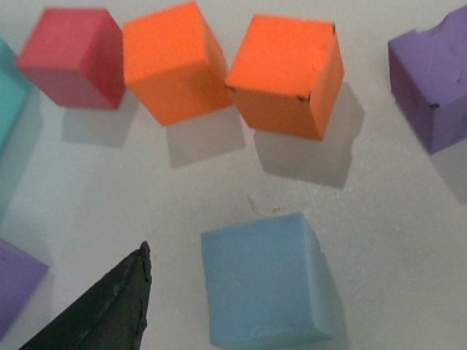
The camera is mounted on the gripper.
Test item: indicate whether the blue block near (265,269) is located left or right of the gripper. Left
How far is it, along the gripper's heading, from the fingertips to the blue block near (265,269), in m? ~0.119 m
